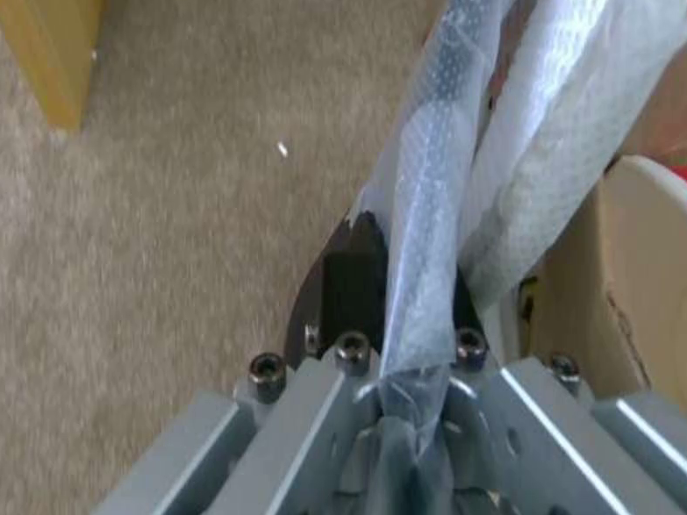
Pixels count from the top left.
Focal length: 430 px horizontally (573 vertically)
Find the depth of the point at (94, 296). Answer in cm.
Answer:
The depth is 34.4cm.
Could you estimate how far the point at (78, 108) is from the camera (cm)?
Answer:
Close to 38.2cm.
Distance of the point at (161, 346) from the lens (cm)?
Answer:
34.2cm.
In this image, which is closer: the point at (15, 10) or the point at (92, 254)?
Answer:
Looks like the point at (15, 10).
